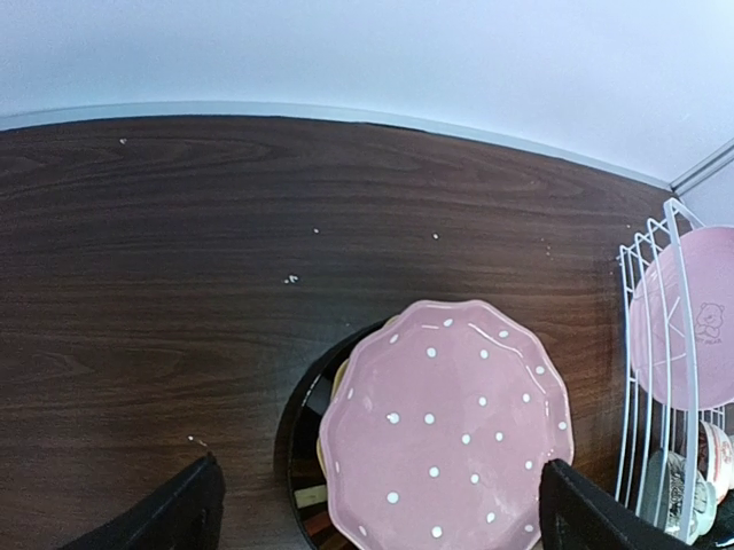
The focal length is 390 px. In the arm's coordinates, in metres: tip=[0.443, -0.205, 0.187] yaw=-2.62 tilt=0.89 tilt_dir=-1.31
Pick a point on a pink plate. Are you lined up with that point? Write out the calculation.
Pink plate: pixel (447, 417)
Going straight down, the gripper lands at: (318, 467)
Offset right in the picture ≈ 0.087 m
Offset up in the picture ≈ 0.031 m
Picture right, in the arm's axes = (cos(yaw), sin(yaw)) = (cos(-2.62), sin(-2.62)) = (-0.867, -0.498)
Picture up, in the arm's axes = (-sin(yaw), cos(yaw)) = (0.498, -0.867)
Move = offset right * picture right + offset up * picture up = 0.087 * (-0.867, -0.498) + 0.031 * (0.498, -0.867) = (-0.060, -0.070) m
New position = tip + move = (0.443, -0.205) + (-0.060, -0.070) = (0.383, -0.275) m
Distance to move = sqrt((-0.060)^2 + (-0.070)^2) = 0.092 m
Lined up (within 0.02 m)? 0.092 >= 0.02, so no
